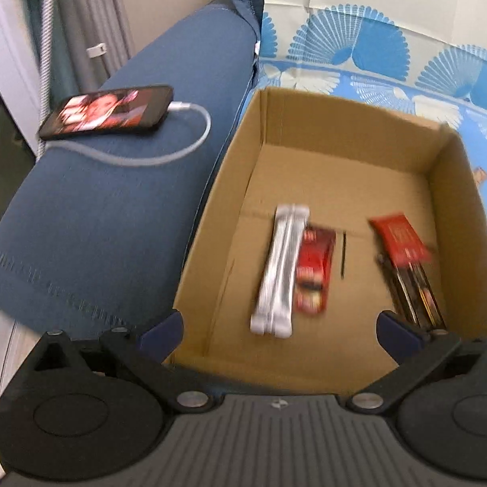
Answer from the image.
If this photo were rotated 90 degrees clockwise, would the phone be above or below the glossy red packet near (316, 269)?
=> Above.
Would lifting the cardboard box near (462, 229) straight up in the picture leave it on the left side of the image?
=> No.
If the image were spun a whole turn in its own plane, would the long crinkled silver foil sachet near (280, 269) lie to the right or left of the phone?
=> Right.
